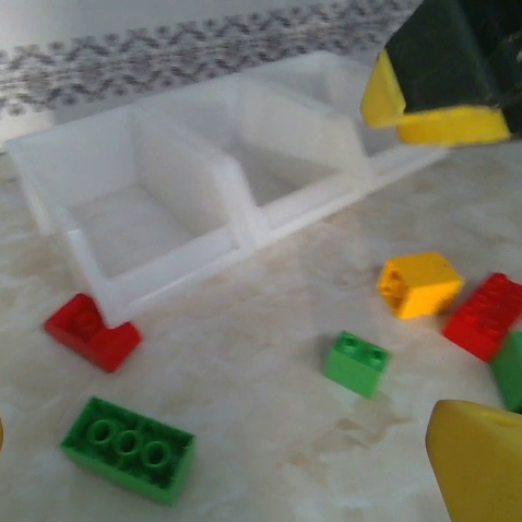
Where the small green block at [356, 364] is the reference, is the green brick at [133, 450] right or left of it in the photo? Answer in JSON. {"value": "left"}
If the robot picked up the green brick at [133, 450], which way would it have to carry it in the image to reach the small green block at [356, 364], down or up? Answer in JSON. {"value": "up"}
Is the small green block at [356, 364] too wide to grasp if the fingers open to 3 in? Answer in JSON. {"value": false}
